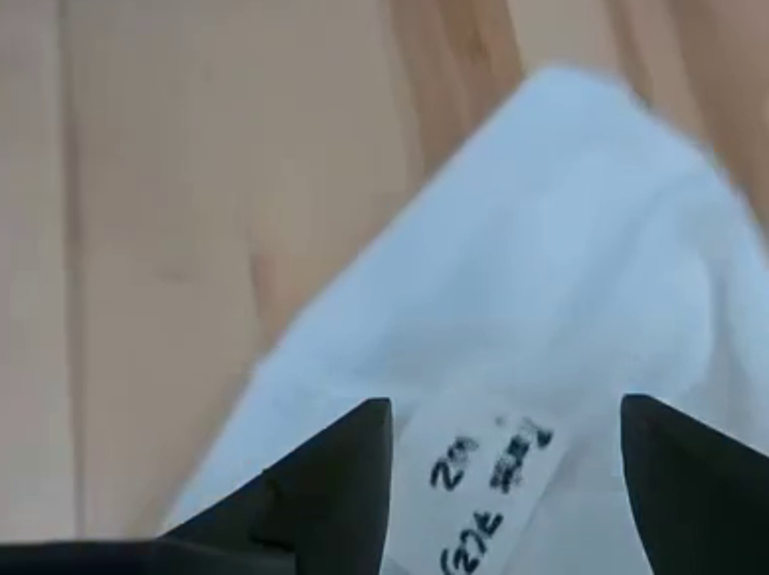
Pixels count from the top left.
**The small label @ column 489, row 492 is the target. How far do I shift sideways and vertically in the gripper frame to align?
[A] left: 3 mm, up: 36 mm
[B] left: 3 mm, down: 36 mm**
B

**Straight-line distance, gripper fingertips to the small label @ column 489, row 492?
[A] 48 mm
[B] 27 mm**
A

